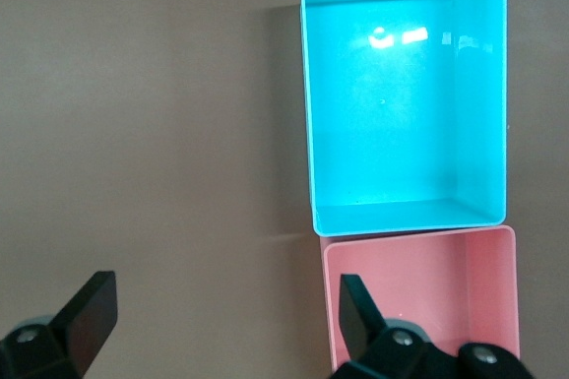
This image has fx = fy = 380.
### How far are the pincers' tips from the blue bin at (308, 103)? Use a full sentence.
The blue bin at (308, 103) sits 33.4 cm from the gripper's fingertips.

